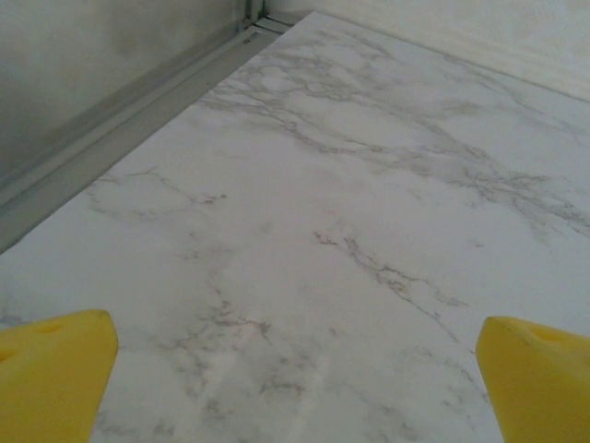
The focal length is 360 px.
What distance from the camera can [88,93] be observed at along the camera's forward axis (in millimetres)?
300

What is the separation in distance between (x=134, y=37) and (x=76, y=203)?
0.599 ft

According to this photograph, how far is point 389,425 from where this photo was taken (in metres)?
0.164

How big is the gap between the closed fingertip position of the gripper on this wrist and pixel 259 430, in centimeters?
8.9

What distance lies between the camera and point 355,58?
15.25 inches

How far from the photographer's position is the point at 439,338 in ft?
0.638

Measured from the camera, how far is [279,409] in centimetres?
16.3

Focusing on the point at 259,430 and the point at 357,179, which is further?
the point at 357,179

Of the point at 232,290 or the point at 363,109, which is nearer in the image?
the point at 232,290

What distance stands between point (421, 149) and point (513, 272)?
12.1 centimetres

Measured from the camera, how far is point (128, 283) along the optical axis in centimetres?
19.1

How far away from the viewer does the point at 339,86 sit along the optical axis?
347 mm

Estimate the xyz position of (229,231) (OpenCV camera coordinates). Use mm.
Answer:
(-40, 7, 222)

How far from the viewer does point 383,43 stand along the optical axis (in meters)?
0.420

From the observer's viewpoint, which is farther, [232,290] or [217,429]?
[232,290]

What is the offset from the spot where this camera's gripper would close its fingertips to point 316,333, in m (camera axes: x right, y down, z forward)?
(0.011, 0.029, 0.093)

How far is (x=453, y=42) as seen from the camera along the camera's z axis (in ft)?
1.354

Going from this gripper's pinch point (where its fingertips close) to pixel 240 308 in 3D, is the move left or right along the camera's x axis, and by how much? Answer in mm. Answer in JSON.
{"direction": "left", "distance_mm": 29}

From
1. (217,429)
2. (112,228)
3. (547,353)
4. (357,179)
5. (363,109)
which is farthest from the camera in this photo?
(363,109)

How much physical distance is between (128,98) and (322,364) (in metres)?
0.276

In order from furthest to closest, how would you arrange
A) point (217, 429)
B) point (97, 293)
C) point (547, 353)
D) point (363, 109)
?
point (363, 109) → point (97, 293) → point (217, 429) → point (547, 353)

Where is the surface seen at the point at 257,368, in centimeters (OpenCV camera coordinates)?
(-1.7, 7.1, 17.3)

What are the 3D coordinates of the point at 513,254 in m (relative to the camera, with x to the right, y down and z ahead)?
(0.147, 0.023, 0.240)

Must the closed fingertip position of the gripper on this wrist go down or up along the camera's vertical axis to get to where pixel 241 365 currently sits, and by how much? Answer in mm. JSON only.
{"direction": "down", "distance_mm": 40}

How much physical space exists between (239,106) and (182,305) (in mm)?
183

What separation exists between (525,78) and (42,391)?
0.497 metres

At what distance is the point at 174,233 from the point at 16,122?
0.156 m
